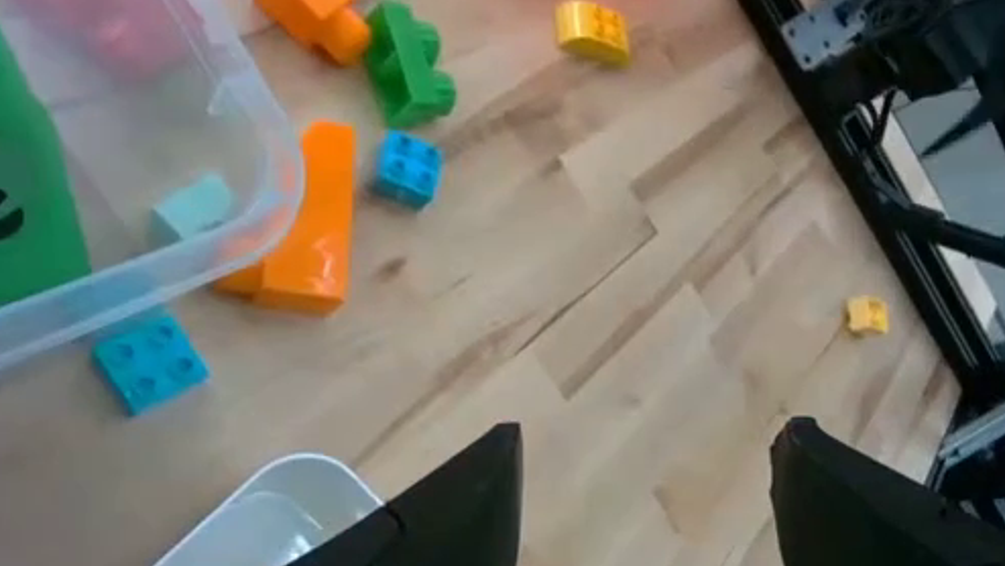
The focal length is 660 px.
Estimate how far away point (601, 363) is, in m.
0.44
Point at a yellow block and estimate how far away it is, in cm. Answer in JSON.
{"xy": [590, 23], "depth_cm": 48.5}
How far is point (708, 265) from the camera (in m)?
0.53
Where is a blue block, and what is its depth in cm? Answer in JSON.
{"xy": [147, 359], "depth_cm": 27.5}
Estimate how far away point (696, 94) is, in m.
0.57
